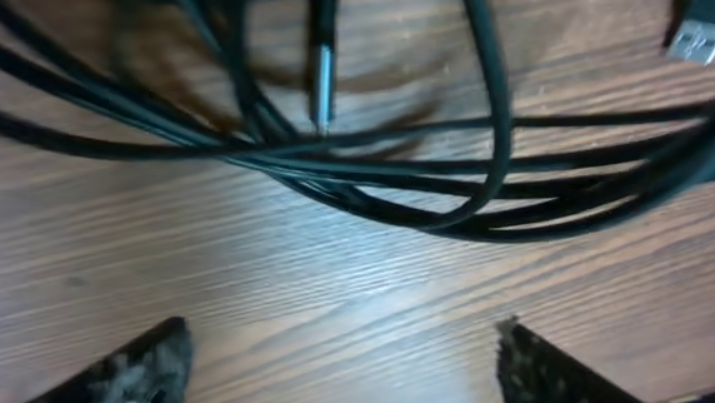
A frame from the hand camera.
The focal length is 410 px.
> The surface at (39,329) and the surface at (388,119): which is further from the camera?
The surface at (39,329).
> The surface at (193,248) and the surface at (619,40): which is further from the camera?
The surface at (193,248).
> The surface at (54,308) and the surface at (238,84): which is further from the camera?
The surface at (54,308).
> If I drew a straight line from the surface at (193,248) to the surface at (39,329), how long would it be?
80 mm.
> Quick one: depth of the surface at (520,274)?
193 mm.
> The surface at (619,40) to the surface at (54,308), how far?
228 mm.
> Length of the straight line joining the surface at (388,119) and the surface at (238,84)?
48 mm.
